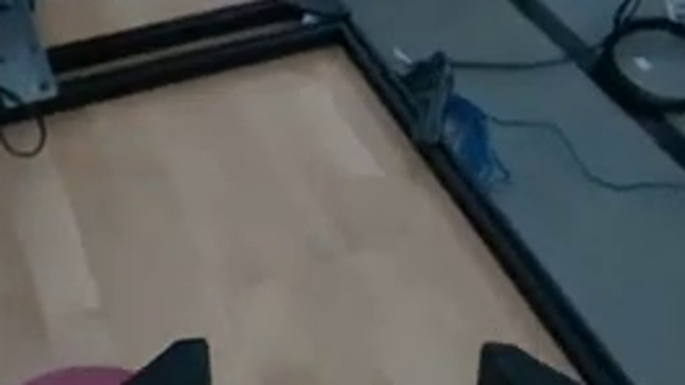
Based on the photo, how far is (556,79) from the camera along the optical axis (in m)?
2.06

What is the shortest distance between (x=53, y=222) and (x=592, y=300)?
1166mm

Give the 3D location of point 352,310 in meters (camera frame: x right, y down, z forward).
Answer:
(0.007, 0.090, 0.643)

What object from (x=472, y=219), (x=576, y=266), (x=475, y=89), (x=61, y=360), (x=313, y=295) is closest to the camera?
(x=61, y=360)

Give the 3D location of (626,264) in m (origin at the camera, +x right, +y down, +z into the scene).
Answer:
(0.534, 0.138, 1.670)

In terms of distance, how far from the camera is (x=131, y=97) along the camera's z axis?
793 millimetres

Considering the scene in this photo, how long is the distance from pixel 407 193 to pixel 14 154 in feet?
1.14

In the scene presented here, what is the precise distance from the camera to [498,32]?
2.19 m

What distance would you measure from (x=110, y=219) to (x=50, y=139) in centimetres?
11.8

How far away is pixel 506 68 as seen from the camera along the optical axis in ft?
6.83

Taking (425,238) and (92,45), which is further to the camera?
(92,45)

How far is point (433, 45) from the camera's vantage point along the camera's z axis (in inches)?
83.72

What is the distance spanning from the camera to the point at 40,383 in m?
0.44

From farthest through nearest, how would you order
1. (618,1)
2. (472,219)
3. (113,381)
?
(618,1) > (472,219) > (113,381)

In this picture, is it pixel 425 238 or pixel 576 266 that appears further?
pixel 576 266

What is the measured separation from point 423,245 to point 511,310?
8.8 cm

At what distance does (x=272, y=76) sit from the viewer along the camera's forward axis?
82.9 centimetres

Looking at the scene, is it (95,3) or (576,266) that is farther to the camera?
(576,266)

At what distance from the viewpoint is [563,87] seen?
6.709 feet

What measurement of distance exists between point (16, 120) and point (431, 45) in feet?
4.89

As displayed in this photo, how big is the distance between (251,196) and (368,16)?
156.0 centimetres

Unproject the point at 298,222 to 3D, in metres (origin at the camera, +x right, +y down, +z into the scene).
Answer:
(-0.038, 0.025, 0.702)

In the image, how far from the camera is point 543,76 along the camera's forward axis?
2065 mm
